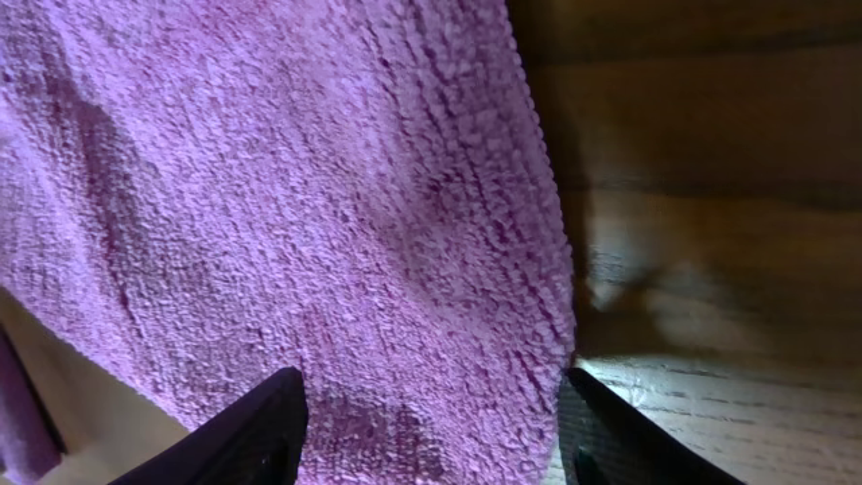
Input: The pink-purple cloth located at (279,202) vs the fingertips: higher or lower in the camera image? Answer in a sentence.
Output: The pink-purple cloth located at (279,202) is higher in the camera image.
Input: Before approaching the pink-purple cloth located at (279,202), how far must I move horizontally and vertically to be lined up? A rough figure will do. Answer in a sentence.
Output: That's 44 mm to the left and 28 mm up.
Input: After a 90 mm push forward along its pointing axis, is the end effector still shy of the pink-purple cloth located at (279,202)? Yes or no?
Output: No.
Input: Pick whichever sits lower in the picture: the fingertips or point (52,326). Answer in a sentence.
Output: In the picture, the fingertips appear lower than point (52,326).
